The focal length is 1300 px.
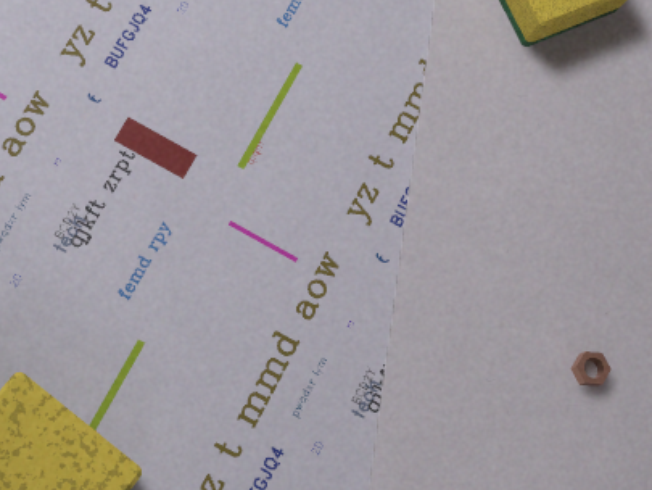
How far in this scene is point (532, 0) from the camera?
0.69m

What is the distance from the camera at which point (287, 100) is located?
685 mm

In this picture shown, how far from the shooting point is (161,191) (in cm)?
66.1

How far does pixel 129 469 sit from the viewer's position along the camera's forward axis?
58.9cm

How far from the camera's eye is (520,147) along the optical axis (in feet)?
2.29

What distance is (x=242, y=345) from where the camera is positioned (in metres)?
0.65

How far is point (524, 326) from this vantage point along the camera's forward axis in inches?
26.64

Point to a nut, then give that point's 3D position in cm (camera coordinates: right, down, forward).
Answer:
(598,361), at (13.9, 6.0, 67.4)
